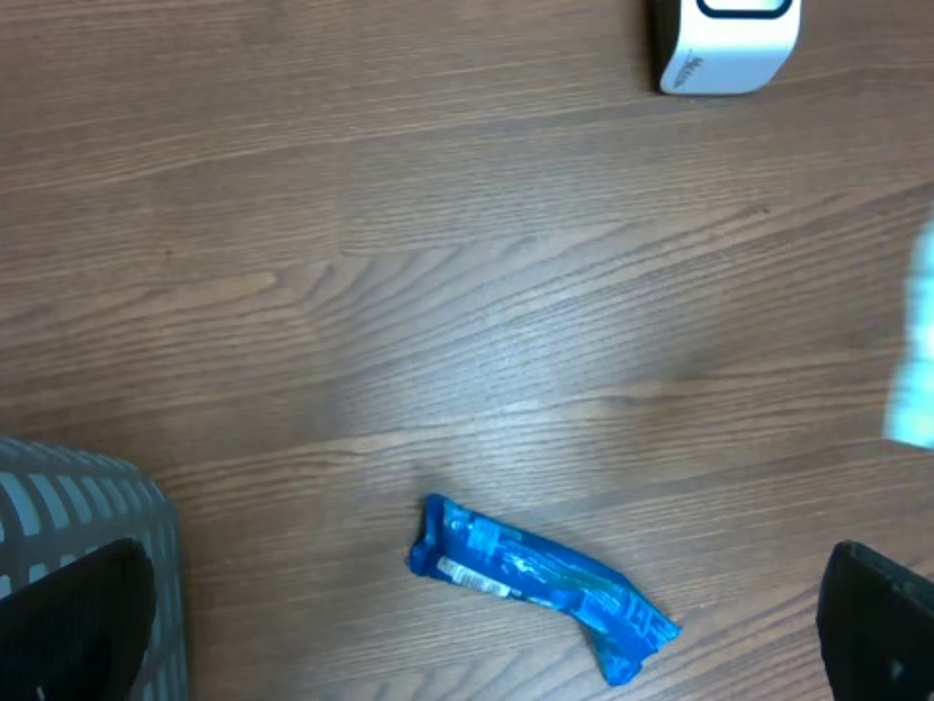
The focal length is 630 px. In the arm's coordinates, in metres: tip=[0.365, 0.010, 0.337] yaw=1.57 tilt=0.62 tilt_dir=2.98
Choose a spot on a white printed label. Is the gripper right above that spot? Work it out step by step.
White printed label: pixel (464, 575)
Spot straight below the gripper: (415, 476)
Gap right in the image ≈ 0.032 m
Gap up in the image ≈ -0.060 m
Image right, in the arm's axes = (cos(yaw), sin(yaw)) = (cos(1.57), sin(1.57)) = (0.001, 1.000)
Image up, in the arm's axes = (-sin(yaw), cos(yaw)) = (-1.000, 0.001)
Move = gap right · image right + gap up · image up = 0.032 · (0.001, 1.000) + (-0.060) · (-1.000, 0.001) = (0.060, 0.032) m
Goal = tip + move = (0.365, 0.010) + (0.060, 0.032) = (0.425, 0.042) m
Length of the move = √(0.060² + 0.032²) = 0.068 m
Lined up (within 0.02 m)? 0.068 ≥ 0.02, so no
